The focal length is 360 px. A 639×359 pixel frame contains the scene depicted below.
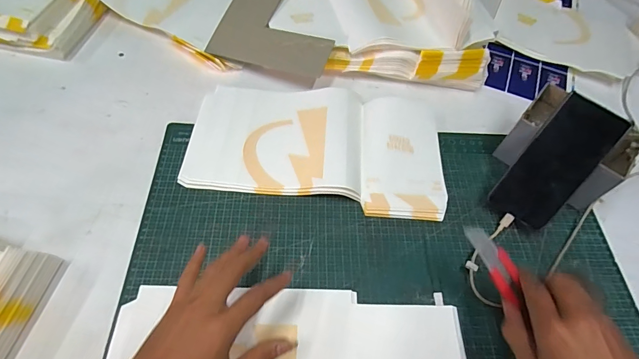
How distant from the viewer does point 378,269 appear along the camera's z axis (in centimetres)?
43.4

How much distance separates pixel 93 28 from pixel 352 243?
1.882ft

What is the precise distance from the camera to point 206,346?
0.929 feet

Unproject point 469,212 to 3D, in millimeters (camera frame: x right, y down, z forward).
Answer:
(199, 44, 482)

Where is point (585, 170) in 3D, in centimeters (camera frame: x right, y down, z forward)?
(32.2, -1.1, 43.8)

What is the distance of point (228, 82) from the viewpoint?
0.582 meters

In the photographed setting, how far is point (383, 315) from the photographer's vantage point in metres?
0.402

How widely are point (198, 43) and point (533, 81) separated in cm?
58.9

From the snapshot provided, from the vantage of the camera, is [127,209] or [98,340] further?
[127,209]

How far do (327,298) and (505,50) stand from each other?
22.81 inches

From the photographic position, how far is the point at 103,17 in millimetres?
632

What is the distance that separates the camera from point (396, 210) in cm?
46.9

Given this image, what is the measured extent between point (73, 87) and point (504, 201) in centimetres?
64.8

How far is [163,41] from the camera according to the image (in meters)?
0.611

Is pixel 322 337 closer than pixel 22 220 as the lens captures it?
Yes

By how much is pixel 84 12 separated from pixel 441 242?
2.231ft

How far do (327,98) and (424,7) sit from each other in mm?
277

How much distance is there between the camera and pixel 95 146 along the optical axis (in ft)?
1.624

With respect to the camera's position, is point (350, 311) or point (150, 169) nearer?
point (350, 311)

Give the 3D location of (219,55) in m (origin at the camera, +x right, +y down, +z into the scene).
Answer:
(-0.165, -0.204, 0.596)

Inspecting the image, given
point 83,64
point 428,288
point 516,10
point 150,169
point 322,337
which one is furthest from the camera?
point 516,10

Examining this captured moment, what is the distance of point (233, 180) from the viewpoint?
0.480 m

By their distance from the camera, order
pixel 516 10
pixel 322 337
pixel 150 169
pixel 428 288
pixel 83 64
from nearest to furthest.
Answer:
pixel 322 337, pixel 428 288, pixel 150 169, pixel 83 64, pixel 516 10
